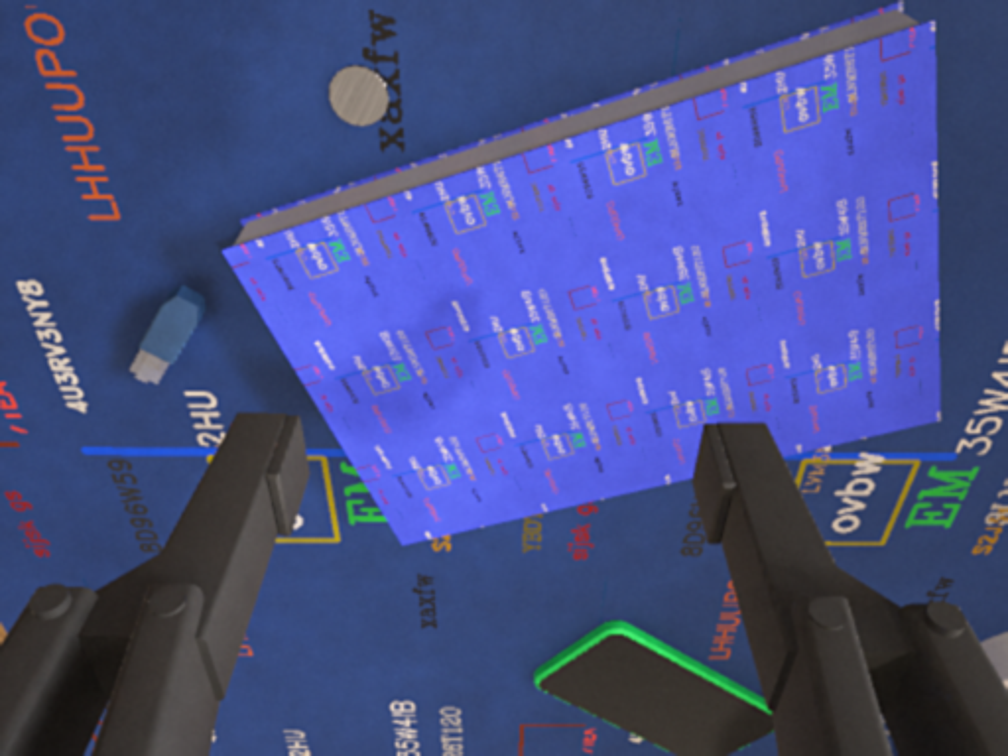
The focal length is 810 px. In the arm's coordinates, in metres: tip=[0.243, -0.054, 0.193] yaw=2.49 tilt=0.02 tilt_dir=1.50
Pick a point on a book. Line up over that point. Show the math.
Book: at (625, 282)
Where the gripper would land: (502, 126)
Gap right in the image ~ 0.043 m
Gap up in the image ~ -0.045 m
Image right, in the arm's axes = (cos(yaw), sin(yaw)) = (cos(2.49), sin(2.49)) = (-0.795, 0.606)
Image up, in the arm's axes = (-sin(yaw), cos(yaw)) = (-0.606, -0.795)
Move = gap right * image right + gap up * image up = 0.043 * (-0.795, 0.606) + (-0.045) * (-0.606, -0.795) = (-0.007, 0.062) m
Target = tip + move = (0.243, -0.054) + (-0.007, 0.062) = (0.236, 0.008) m
Length of the move = sqrt((-0.007)**2 + 0.062**2) = 0.062 m
Lined up before the move (within 0.02 m)? 0.062 >= 0.02, so no
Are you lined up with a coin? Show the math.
Coin: at (359, 95)
Where the gripper would land: (502, 126)
Gap right in the image ~ -0.046 m
Gap up in the image ~ 0.011 m
Image right, in the arm's axes = (cos(yaw), sin(yaw)) = (cos(2.49), sin(2.49)) = (-0.795, 0.606)
Image up, in the arm's axes = (-sin(yaw), cos(yaw)) = (-0.606, -0.795)
Move = gap right * image right + gap up * image up = -0.046 * (-0.795, 0.606) + 0.011 * (-0.606, -0.795) = (0.030, -0.037) m
Target = tip + move = (0.243, -0.054) + (0.030, -0.037) = (0.273, -0.091) m
Length of the move = sqrt(0.030**2 + (-0.037)**2) = 0.048 m
Lined up (within 0.02 m)? 0.048 >= 0.02, so no
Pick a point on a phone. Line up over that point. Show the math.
Phone: at (654, 693)
Where the gripper would land: (502, 126)
Gap right in the image ~ 0.091 m
Gap up in the image ~ -0.323 m
Image right, in the arm's axes = (cos(yaw), sin(yaw)) = (cos(2.49), sin(2.49)) = (-0.795, 0.606)
Image up, in the arm's axes = (-sin(yaw), cos(yaw)) = (-0.606, -0.795)
Move = gap right * image right + gap up * image up = 0.091 * (-0.795, 0.606) + (-0.323) * (-0.606, -0.795) = (0.123, 0.312) m
Target = tip + move = (0.243, -0.054) + (0.123, 0.312) = (0.366, 0.258) m
Length of the move = sqrt(0.123**2 + 0.312**2) = 0.335 m
Lined up before the move (within 0.02 m)? 0.335 >= 0.02, so no
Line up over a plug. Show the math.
Plug: at (168, 333)
Where the gripper would land: (502, 126)
Gap right in the image ~ -0.125 m
Gap up in the image ~ -0.077 m
Image right, in the arm's axes = (cos(yaw), sin(yaw)) = (cos(2.49), sin(2.49)) = (-0.795, 0.606)
Image up, in the arm's axes = (-sin(yaw), cos(yaw)) = (-0.606, -0.795)
Move = gap right * image right + gap up * image up = -0.125 * (-0.795, 0.606) + (-0.077) * (-0.606, -0.795) = (0.146, -0.015) m
Target = tip + move = (0.243, -0.054) + (0.146, -0.015) = (0.389, -0.069) m
Length of the move = sqrt(0.146**2 + (-0.015)**2) = 0.147 m
Lined up before the move (within 0.02 m)? 0.147 >= 0.02, so no
